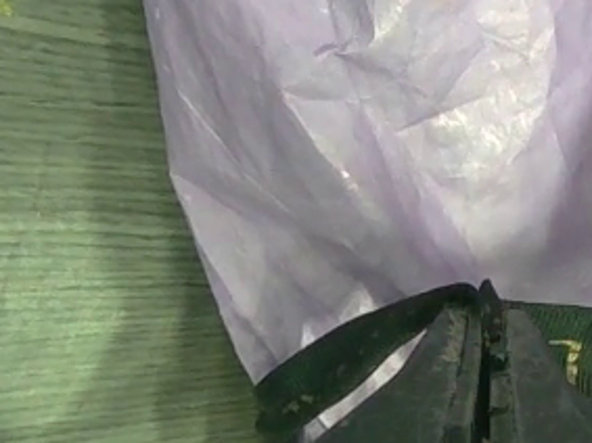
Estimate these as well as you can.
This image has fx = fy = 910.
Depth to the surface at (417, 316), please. 5.9in or so.
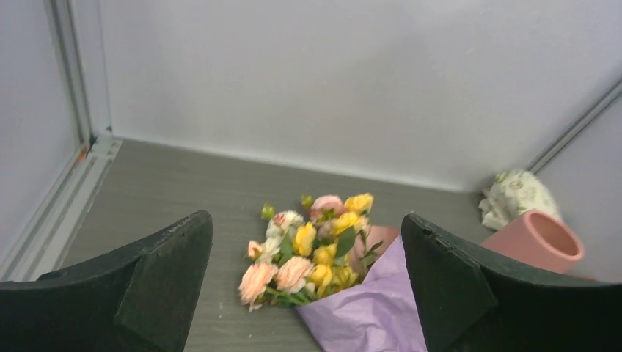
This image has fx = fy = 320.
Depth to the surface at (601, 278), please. 30.2in or so.
